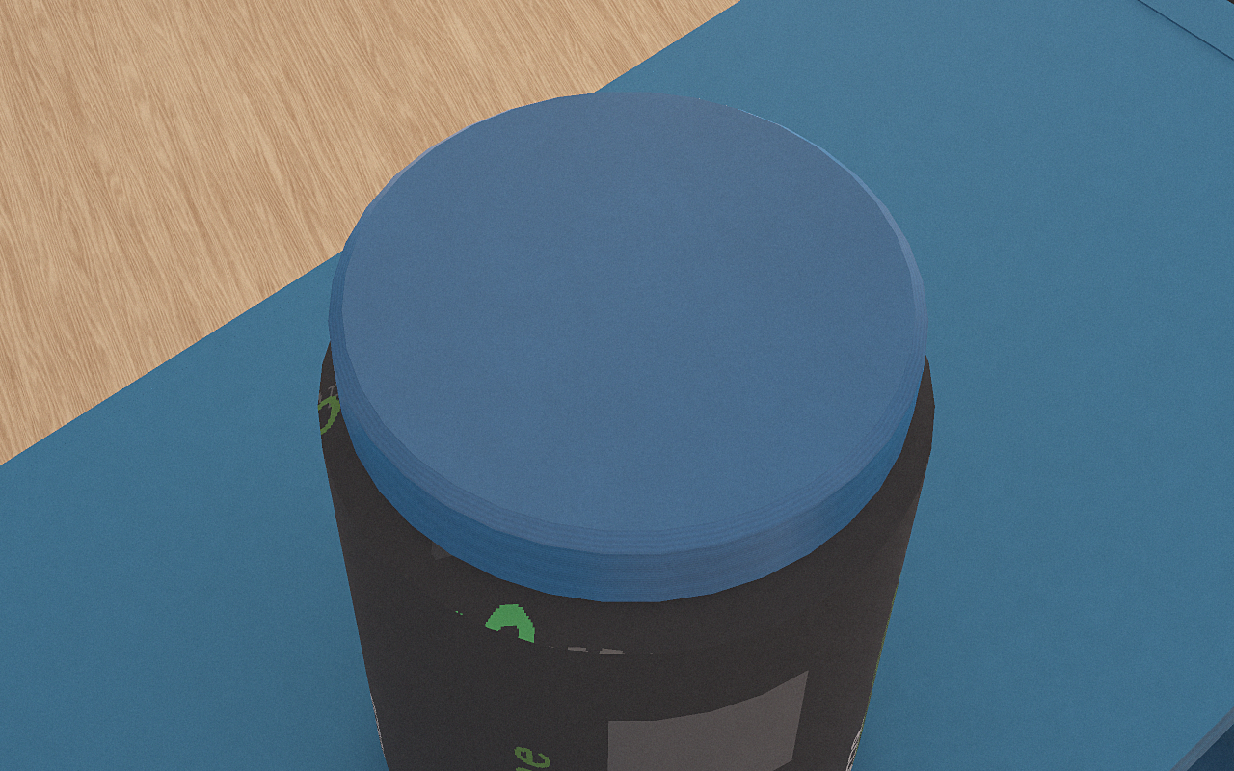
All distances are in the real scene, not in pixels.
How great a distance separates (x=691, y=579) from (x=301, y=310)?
0.591ft

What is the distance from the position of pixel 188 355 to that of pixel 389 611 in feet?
0.468

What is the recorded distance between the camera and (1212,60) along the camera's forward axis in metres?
0.437

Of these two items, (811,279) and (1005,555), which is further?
(1005,555)

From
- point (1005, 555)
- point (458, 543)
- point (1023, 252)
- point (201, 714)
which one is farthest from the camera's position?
point (1023, 252)

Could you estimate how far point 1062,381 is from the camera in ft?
1.246

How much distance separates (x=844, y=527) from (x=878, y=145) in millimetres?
193

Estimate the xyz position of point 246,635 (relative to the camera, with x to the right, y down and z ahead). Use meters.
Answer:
(-0.067, 0.045, 0.343)

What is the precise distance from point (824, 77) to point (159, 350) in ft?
7.086

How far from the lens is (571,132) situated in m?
0.263

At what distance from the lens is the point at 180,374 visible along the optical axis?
379 millimetres

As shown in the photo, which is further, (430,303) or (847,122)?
(847,122)

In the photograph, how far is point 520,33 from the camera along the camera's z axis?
112.99 inches

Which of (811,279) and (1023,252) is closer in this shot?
(811,279)

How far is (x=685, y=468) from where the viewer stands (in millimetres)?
228

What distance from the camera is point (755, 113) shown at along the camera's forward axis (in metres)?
0.425

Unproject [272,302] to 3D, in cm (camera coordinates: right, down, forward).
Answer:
(-7.1, -1.7, 39.0)

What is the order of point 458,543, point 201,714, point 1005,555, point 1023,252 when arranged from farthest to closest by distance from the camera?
point 1023,252
point 1005,555
point 201,714
point 458,543

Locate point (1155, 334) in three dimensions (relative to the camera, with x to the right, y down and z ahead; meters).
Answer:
(0.110, -0.010, 0.387)

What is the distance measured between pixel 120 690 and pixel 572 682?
125 millimetres

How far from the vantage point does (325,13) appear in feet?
9.492

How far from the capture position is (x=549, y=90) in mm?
2796

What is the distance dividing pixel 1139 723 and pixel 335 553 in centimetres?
14.9
